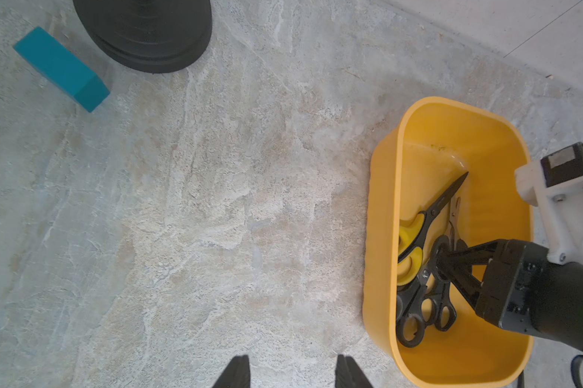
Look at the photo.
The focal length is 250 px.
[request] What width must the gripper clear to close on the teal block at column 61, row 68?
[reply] The teal block at column 61, row 68 has a width of 0.025 m.
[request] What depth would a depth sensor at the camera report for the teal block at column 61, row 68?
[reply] The camera sees the teal block at column 61, row 68 at a depth of 0.187 m.
